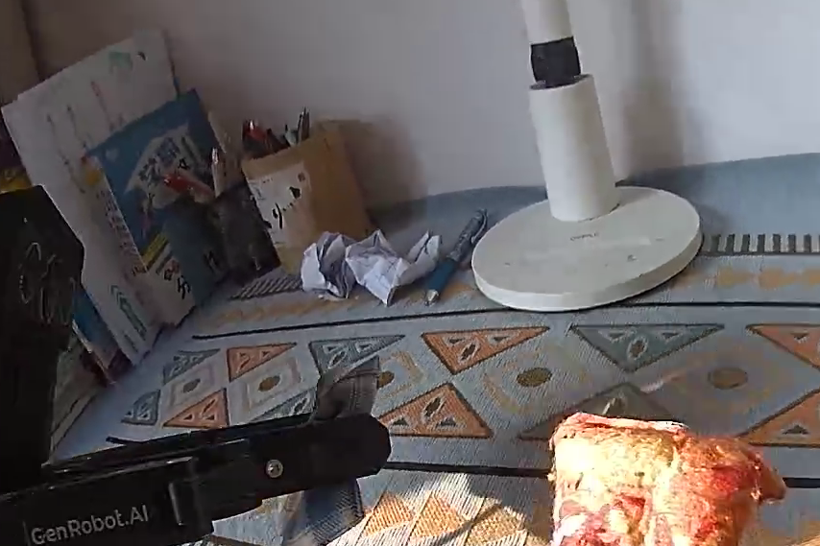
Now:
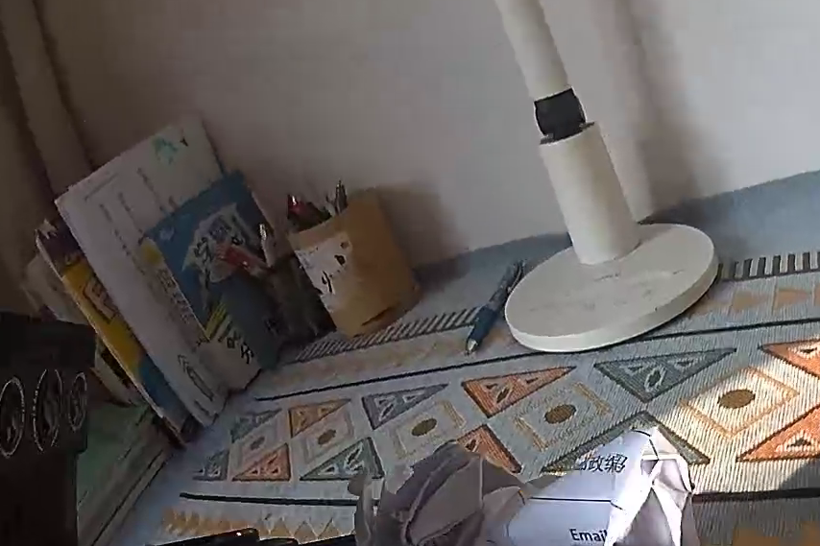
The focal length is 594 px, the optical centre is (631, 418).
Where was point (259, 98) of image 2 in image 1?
[228, 15]
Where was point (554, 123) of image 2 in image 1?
[548, 70]
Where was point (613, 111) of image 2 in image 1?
[608, 67]
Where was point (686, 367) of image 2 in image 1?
[670, 339]
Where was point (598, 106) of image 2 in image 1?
[595, 59]
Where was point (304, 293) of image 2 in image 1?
[251, 226]
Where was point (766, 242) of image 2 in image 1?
[751, 219]
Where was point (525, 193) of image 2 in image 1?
[497, 141]
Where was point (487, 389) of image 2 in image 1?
[451, 343]
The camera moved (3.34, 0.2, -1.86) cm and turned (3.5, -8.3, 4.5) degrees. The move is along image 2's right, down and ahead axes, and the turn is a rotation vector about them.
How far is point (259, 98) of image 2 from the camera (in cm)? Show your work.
In image 1: (228, 15)
Lens distortion: too large to triangulate
Estimated depth ≈ 46.1 cm
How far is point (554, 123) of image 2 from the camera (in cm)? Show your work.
In image 1: (548, 70)
Lens distortion: too large to triangulate
Estimated depth ≈ 37.2 cm
